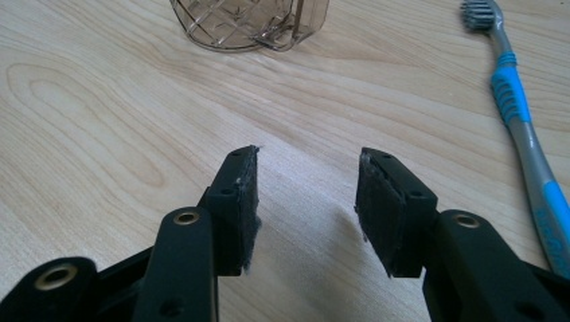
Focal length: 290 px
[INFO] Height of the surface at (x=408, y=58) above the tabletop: 0.000 metres
